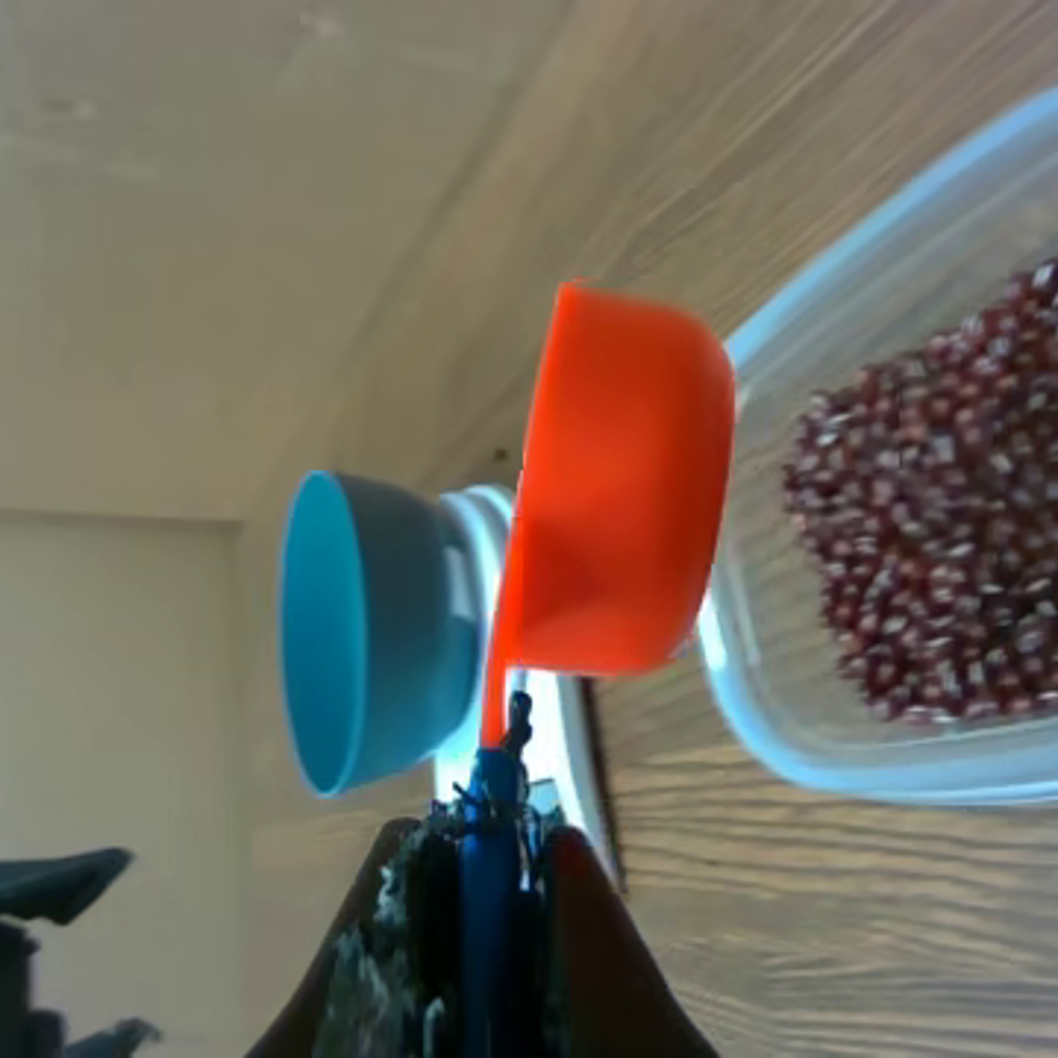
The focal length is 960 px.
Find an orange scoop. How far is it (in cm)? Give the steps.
Location: (630, 409)
Opposite edges: (589, 673), (653, 302)
Span in the image = √((653 - 589)² + (673 - 302)²) = 376 px
Actual span ≈ 5.7 cm
Depth = focal length · actual span / span in the image = 960 · 5.7 / 376 = 14.6 cm
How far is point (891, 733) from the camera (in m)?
0.229
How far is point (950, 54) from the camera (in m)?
0.274
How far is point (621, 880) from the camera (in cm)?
41.7
